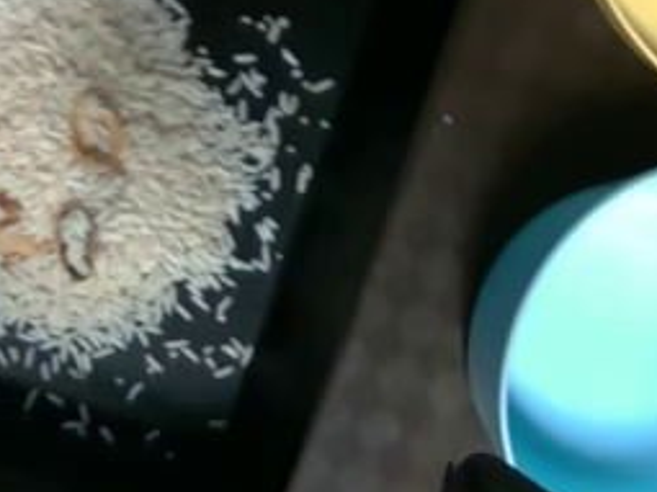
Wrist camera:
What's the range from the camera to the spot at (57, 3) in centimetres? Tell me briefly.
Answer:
The spot at (57, 3) sits about 22 cm away.
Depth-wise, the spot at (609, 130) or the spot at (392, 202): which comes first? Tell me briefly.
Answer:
The spot at (392, 202), it seems.
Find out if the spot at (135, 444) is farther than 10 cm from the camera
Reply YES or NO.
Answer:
YES
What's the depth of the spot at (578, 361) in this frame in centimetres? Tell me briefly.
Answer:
28 cm, roughly.
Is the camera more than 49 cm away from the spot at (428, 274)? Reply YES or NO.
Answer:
NO
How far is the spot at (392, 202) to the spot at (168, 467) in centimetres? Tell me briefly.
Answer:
Straight line: 10 cm.
